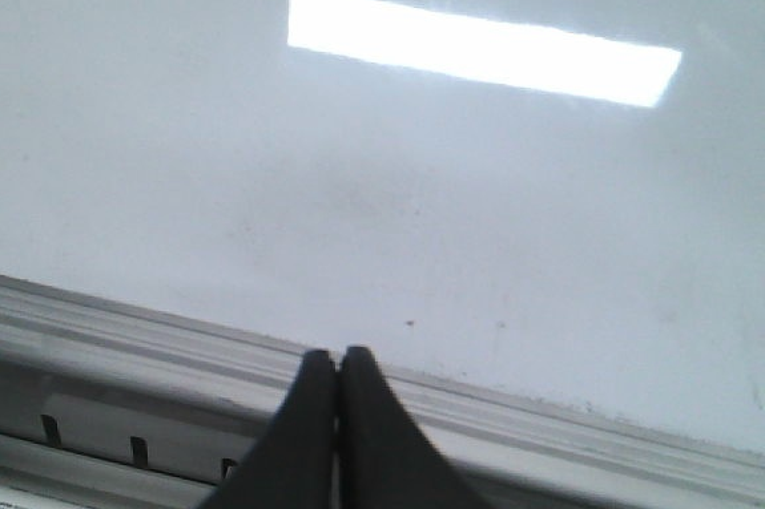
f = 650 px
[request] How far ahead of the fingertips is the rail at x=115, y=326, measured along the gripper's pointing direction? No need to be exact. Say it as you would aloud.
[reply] Forty-eight millimetres
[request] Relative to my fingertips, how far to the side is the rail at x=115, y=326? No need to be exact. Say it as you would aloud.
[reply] Left fifty-eight millimetres
